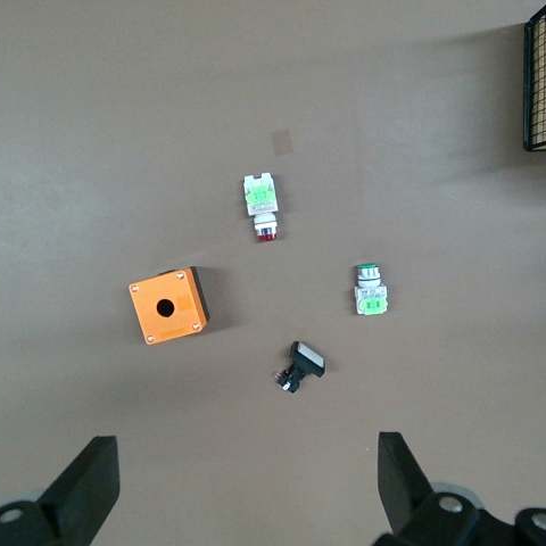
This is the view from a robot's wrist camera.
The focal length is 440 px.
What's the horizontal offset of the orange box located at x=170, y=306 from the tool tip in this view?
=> left by 12.3 cm
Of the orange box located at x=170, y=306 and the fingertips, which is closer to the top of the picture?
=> the orange box located at x=170, y=306
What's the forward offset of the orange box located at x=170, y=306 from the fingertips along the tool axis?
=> 37.6 cm
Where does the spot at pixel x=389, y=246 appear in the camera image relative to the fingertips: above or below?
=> above
